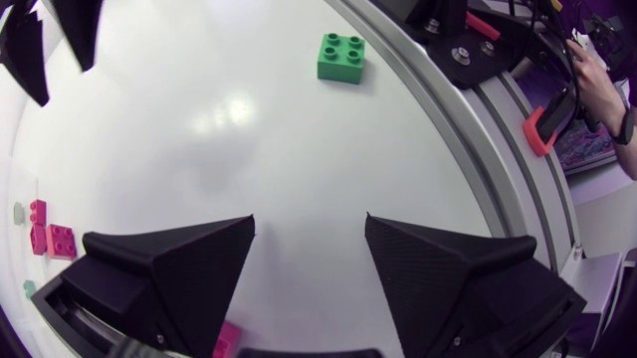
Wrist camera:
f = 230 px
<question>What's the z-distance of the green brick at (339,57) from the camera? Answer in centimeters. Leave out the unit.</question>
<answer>14.5</answer>
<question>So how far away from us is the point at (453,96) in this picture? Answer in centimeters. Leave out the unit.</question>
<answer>11.5</answer>
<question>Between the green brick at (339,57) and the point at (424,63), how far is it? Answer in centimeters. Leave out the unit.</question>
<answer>5.9</answer>
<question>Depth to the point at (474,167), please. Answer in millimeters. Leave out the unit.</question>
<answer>120</answer>
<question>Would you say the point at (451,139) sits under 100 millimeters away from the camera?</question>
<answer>No.</answer>
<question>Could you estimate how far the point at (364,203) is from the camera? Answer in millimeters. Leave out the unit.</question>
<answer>130</answer>
